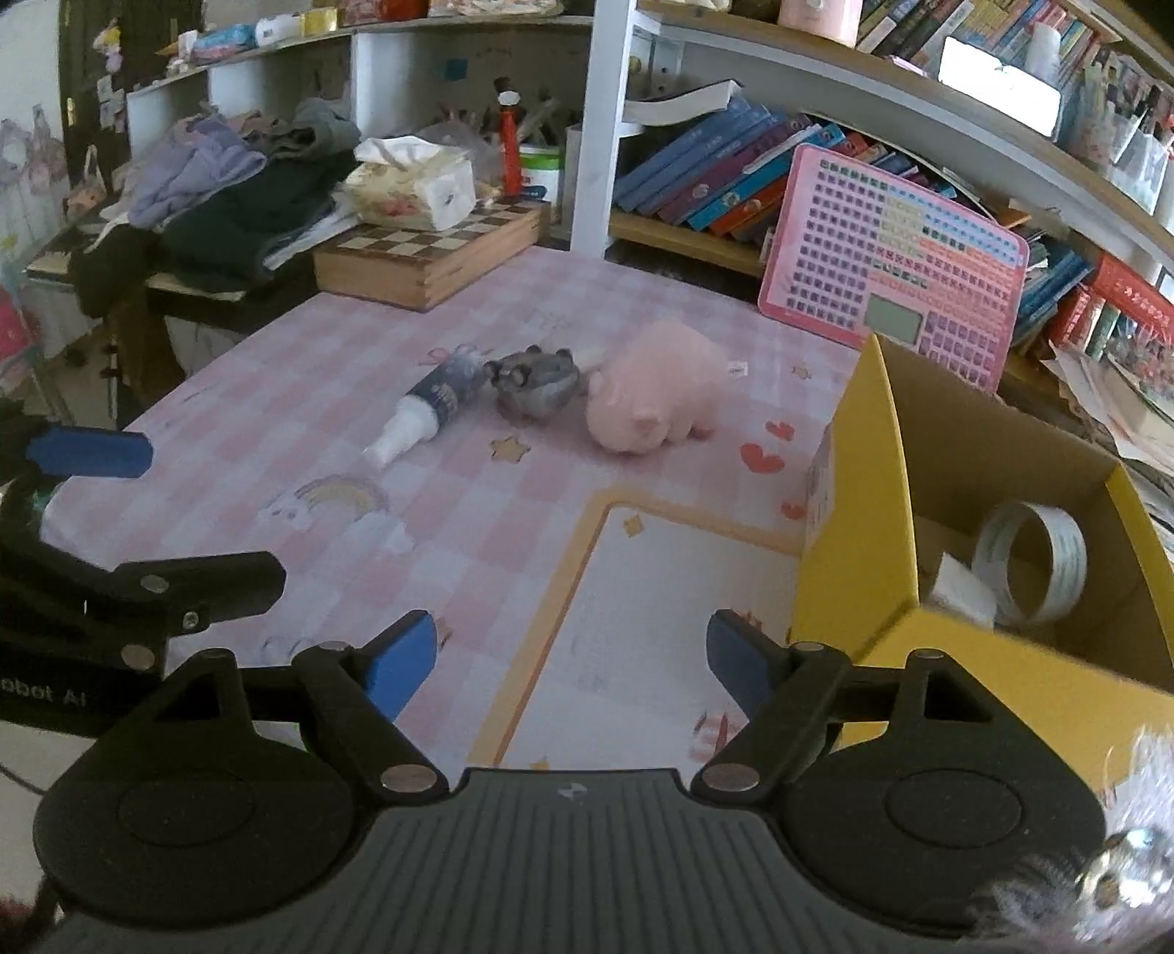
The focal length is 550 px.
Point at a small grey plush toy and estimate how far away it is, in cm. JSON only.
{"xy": [536, 382], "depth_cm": 34.2}
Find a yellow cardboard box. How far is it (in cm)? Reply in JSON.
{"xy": [919, 455], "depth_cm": 32.2}
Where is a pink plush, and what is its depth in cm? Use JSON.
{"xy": [658, 392], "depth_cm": 32.8}
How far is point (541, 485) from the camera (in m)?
0.338
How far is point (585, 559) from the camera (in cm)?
29.9
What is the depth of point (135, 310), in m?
0.521
